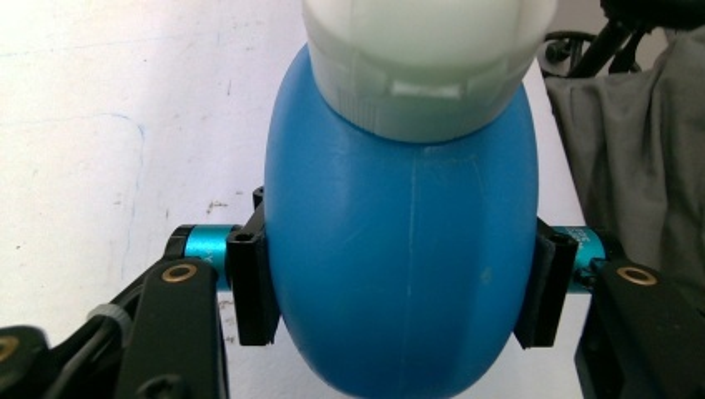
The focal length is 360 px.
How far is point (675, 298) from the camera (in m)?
0.066
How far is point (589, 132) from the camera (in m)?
0.289
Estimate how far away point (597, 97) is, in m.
0.300
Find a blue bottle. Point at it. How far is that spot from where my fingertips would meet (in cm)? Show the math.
Where the fingertips would meet: pixel (383, 223), depth ≈ 11.4 cm
Blue bottle: pixel (399, 218), depth ≈ 6.9 cm
Forward = object depth − fingertip depth = 6.9 − 11.4 = -4.5 cm
Right of the fingertips ≈ -0.1 cm
Down from the fingertips ≈ -0.4 cm
Total distance = √(forward² + right² + down²) = √((-4.5)² + (-0.1)² + (-0.4)²) = 4.5 cm
